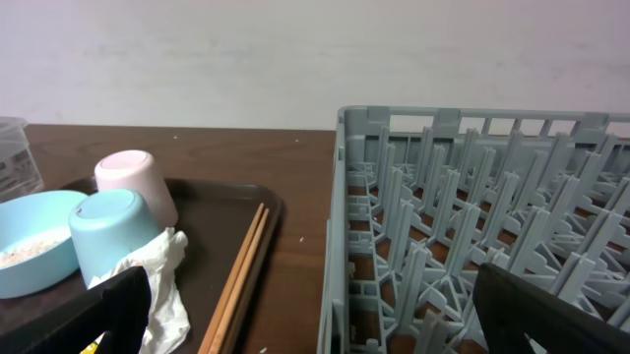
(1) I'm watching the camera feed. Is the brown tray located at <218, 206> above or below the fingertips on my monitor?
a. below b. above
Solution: b
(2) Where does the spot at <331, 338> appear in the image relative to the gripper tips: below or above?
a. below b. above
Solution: a
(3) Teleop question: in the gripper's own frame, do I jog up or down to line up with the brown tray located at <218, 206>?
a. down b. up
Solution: a
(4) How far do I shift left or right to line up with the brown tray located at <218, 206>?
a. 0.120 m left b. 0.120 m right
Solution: a
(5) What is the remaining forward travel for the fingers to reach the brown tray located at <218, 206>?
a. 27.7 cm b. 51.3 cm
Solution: a
